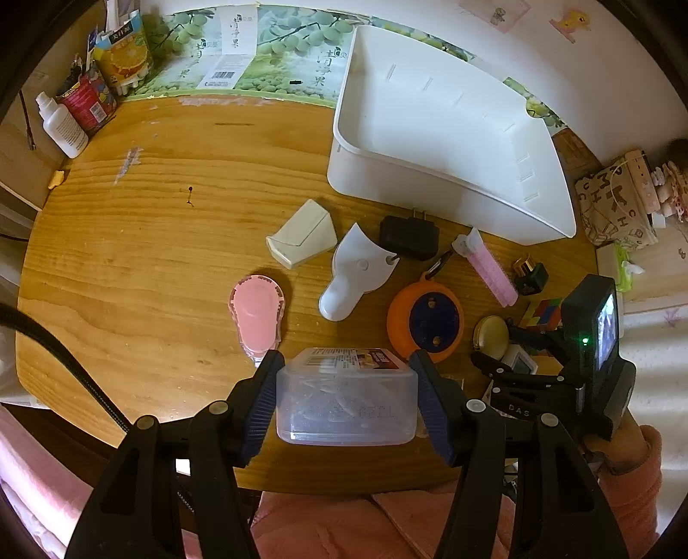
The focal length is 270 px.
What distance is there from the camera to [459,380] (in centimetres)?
25.8

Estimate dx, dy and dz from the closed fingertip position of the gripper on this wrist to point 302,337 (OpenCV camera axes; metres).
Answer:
(-0.037, 0.010, 0.099)

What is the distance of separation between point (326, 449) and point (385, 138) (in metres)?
0.345

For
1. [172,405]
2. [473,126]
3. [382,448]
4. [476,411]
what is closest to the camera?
[476,411]

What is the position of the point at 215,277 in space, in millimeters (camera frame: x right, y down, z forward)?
(-117, -9, 220)

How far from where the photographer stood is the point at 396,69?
277mm

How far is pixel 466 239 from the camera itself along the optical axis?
0.824ft

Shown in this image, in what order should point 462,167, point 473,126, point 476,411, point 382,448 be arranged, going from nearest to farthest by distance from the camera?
point 476,411 < point 382,448 < point 462,167 < point 473,126

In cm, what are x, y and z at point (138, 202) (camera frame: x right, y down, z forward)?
(-22.1, -9.1, 20.8)

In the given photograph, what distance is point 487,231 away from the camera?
283mm

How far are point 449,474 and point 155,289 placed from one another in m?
0.380

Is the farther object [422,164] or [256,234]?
[422,164]

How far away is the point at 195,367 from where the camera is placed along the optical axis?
0.668ft

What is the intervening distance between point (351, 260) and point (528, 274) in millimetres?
225

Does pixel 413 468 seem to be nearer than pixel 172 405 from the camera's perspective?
No

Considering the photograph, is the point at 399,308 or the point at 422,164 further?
the point at 422,164

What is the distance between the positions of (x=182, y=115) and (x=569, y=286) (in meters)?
0.632

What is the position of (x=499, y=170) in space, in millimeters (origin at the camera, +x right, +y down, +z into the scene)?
(232, -176, 320)

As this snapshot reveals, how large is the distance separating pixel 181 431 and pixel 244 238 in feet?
0.638

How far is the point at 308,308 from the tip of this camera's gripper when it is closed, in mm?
110

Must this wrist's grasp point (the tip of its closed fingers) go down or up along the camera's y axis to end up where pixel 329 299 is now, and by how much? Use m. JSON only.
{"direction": "up", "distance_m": 0.025}

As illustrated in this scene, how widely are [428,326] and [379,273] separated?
0.064 m

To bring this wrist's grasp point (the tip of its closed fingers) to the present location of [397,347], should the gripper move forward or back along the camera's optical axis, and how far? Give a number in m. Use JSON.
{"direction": "forward", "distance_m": 0.093}

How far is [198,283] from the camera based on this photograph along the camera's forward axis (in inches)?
8.46

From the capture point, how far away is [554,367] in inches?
11.85

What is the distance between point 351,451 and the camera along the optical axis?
223 mm

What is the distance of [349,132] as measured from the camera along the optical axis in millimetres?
269
